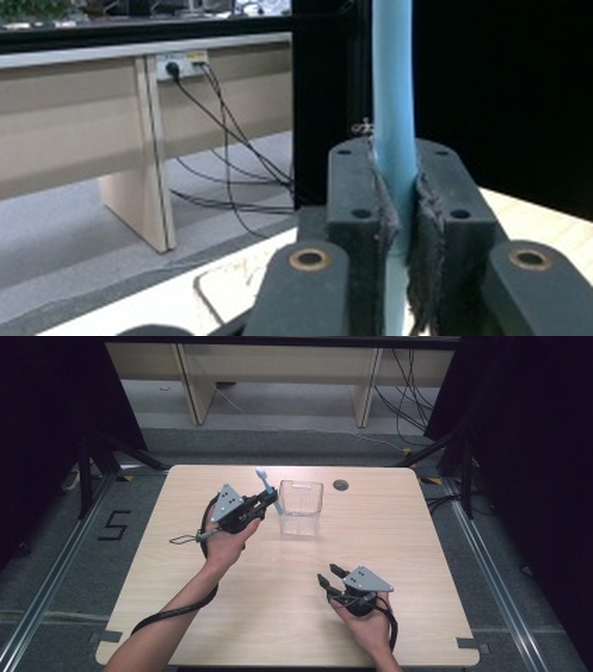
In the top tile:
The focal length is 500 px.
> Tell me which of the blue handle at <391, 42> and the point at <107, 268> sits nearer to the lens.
blue handle at <391, 42>
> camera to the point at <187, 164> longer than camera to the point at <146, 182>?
yes
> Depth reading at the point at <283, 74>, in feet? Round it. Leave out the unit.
6
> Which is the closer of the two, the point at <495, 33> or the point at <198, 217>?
point at <495, 33>
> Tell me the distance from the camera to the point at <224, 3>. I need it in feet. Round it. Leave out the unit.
7
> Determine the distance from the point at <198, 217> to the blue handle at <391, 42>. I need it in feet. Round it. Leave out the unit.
7
